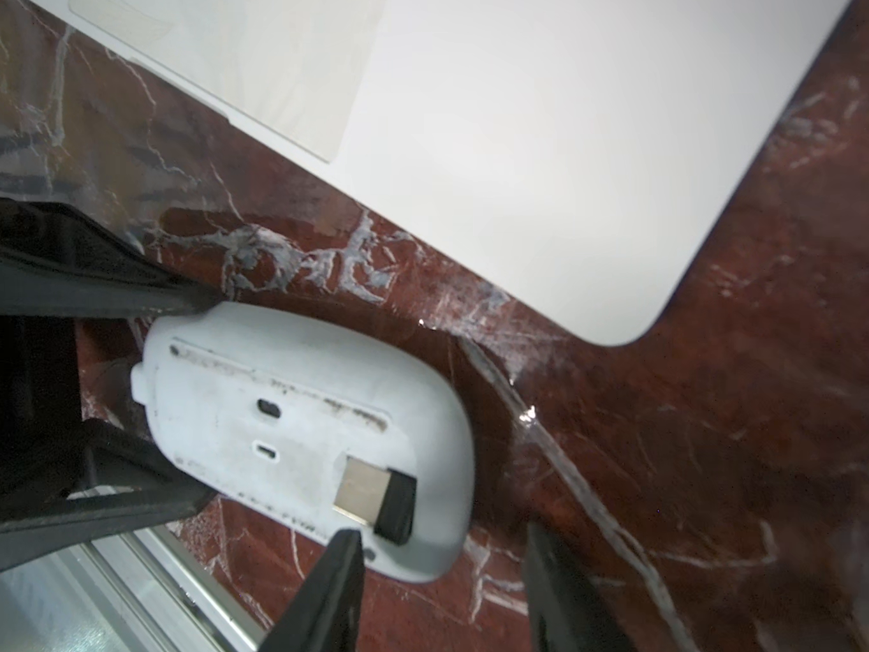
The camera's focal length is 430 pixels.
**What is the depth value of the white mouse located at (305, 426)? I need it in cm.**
10.7 centimeters

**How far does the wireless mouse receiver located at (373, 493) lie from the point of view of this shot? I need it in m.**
0.100 meters

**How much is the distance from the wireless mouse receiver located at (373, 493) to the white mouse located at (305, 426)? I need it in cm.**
2.3 centimeters

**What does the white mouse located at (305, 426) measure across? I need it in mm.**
53 millimeters

